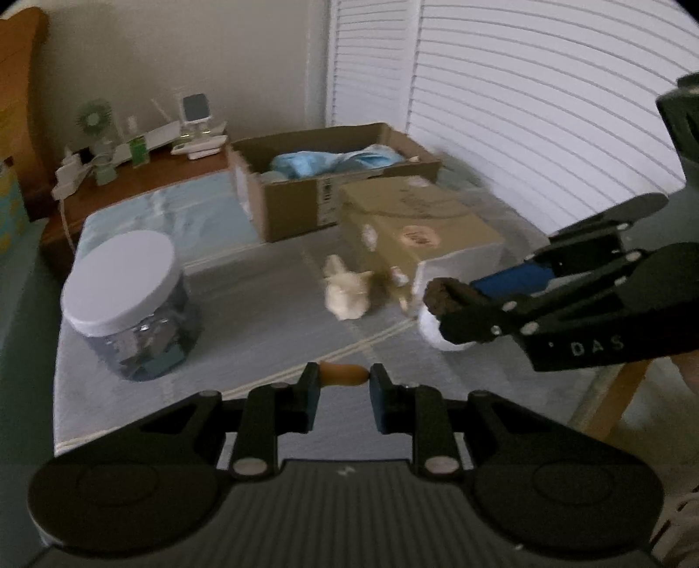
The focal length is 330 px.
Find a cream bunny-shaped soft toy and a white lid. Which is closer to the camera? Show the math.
Cream bunny-shaped soft toy: at (348, 289), depth ≈ 23.3 cm
White lid: at (129, 275), depth ≈ 18.4 cm
Comparison: 18.4 < 23.3
Closer to the camera: white lid
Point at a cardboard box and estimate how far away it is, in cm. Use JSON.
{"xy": [282, 209], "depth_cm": 30.4}
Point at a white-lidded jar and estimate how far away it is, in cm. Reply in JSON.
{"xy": [125, 298], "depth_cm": 17.0}
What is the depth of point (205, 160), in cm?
63.8
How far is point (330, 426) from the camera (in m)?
0.194
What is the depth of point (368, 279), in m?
0.265
